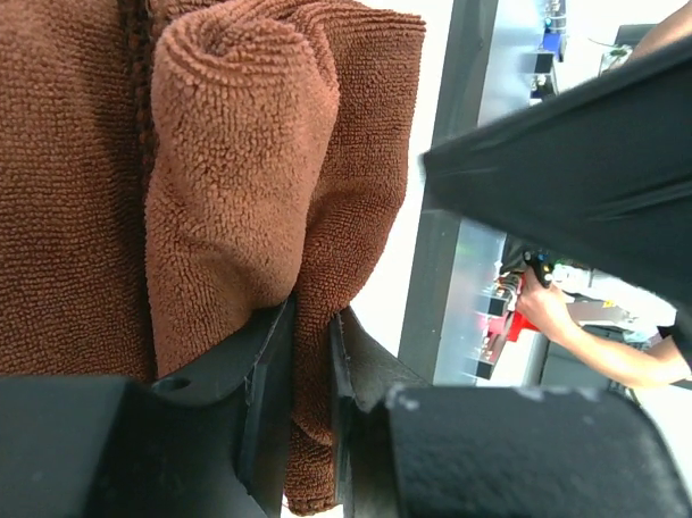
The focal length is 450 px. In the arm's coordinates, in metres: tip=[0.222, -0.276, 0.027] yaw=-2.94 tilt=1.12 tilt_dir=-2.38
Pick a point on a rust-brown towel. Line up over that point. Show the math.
Rust-brown towel: at (284, 86)
Where the gripper would land: (265, 288)
Gap right in the image: about -0.034 m, after correcting for the viewing angle (in raw pixels, the point is right of the landing spot)
Gap up in the image: about 0.069 m
Image right, in the arm's axes = (cos(yaw), sin(yaw)) = (cos(-2.94), sin(-2.94)) = (-0.980, -0.200)
Image up, in the arm's axes = (-sin(yaw), cos(yaw)) = (0.200, -0.980)
Move = gap right * image right + gap up * image up = -0.034 * (-0.980, -0.200) + 0.069 * (0.200, -0.980) = (0.047, -0.061) m
Target = tip + move = (0.222, -0.276) + (0.047, -0.061) = (0.269, -0.337) m
Distance to move = sqrt(0.047^2 + (-0.061)^2) = 0.077 m
Lined up before the move (within 0.02 m)? 0.077 >= 0.02, so no
